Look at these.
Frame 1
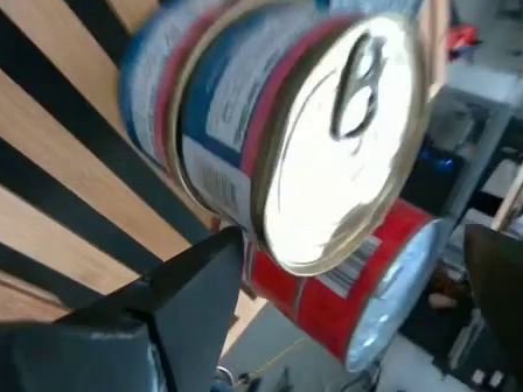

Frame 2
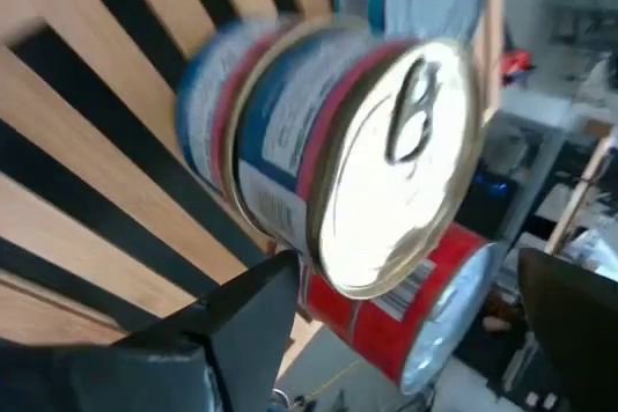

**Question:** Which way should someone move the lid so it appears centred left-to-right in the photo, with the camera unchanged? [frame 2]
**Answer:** Left

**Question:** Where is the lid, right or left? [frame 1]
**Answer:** Right

